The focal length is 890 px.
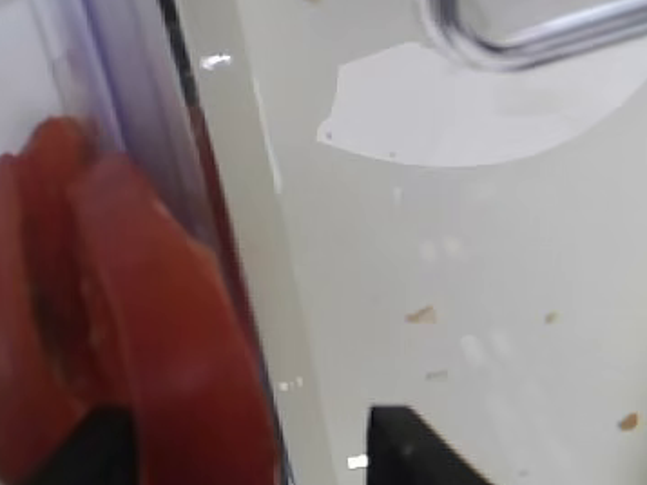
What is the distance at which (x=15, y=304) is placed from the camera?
109mm

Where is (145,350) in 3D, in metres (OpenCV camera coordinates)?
(-0.020, 0.012, 0.099)

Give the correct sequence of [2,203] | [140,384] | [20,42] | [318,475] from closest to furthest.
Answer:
[140,384], [2,203], [20,42], [318,475]

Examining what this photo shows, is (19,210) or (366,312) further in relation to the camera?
(366,312)

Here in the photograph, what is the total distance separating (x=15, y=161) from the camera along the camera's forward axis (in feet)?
0.413

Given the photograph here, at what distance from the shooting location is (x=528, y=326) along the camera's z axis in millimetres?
185

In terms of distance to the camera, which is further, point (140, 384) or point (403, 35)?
point (403, 35)

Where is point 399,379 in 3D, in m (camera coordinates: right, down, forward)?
(0.016, 0.029, 0.187)

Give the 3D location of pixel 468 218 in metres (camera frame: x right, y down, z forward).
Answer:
(0.027, -0.005, 0.171)

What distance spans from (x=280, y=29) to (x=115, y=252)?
59 millimetres

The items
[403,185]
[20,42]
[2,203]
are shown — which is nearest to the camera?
[2,203]

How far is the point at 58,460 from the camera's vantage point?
0.319ft

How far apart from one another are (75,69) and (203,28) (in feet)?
0.076

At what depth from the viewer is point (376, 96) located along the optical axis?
0.157 m

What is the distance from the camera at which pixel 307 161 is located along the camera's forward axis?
6.33 inches

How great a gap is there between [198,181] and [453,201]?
0.048 m

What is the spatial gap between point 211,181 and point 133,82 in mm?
23

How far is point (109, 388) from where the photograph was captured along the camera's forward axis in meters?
0.108

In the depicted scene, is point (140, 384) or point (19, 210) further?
point (19, 210)

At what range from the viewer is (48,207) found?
120mm

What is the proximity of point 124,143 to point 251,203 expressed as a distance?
25 mm

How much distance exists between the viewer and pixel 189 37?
0.147 meters
